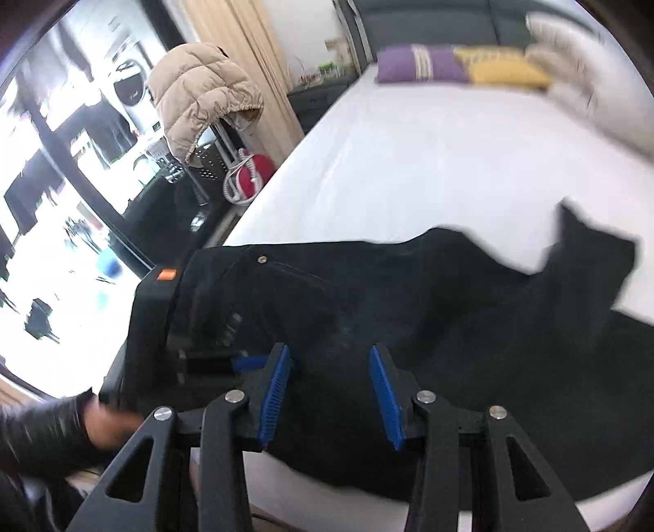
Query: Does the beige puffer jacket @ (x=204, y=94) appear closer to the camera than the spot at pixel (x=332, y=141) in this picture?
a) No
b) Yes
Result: a) No
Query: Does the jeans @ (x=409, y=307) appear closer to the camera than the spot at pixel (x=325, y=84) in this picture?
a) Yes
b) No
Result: a) Yes
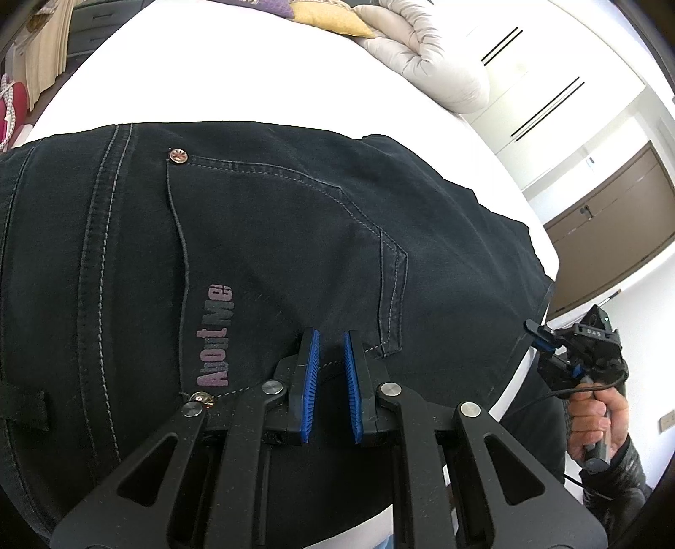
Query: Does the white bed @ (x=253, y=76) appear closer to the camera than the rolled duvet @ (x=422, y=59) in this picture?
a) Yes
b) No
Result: a) Yes
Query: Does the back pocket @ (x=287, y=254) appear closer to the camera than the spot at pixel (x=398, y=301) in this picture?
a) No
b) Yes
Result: b) Yes
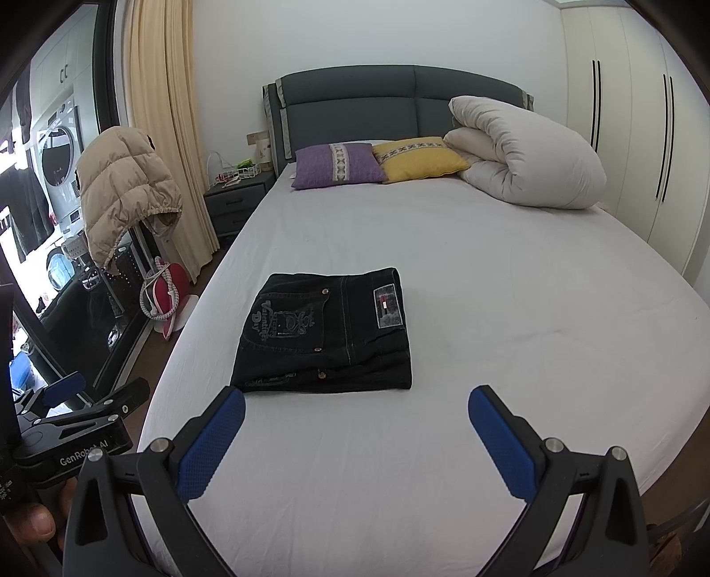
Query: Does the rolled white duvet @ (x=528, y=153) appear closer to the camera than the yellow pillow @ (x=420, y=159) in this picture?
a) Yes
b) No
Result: a) Yes
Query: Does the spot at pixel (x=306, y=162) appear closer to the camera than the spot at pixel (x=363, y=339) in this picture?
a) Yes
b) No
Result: b) No
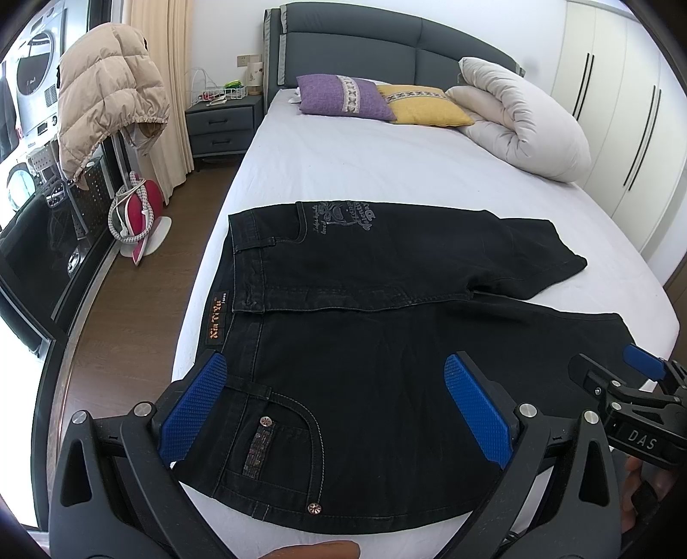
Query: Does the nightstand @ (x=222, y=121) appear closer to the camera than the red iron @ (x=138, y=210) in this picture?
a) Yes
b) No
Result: b) No
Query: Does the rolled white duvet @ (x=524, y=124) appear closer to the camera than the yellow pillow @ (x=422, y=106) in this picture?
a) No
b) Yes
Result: b) Yes
